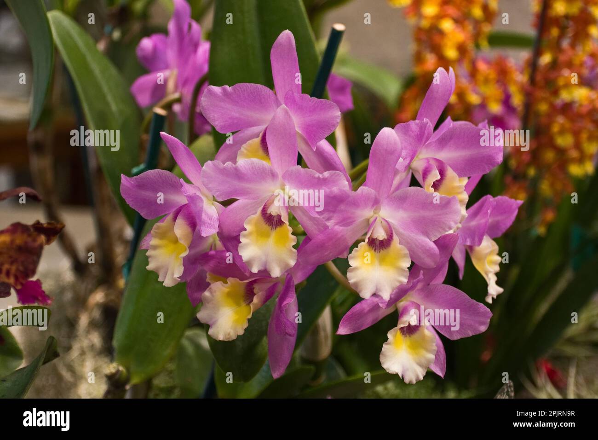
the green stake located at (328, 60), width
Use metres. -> 0.009 metres
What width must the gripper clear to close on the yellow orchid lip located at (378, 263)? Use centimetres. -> 3.9 centimetres
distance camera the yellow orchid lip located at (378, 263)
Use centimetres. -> 54.0 centimetres
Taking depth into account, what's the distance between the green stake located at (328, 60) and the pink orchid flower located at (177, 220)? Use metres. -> 0.174 metres
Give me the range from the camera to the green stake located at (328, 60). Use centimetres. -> 63.4 centimetres
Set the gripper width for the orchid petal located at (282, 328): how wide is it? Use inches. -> 0.8 inches
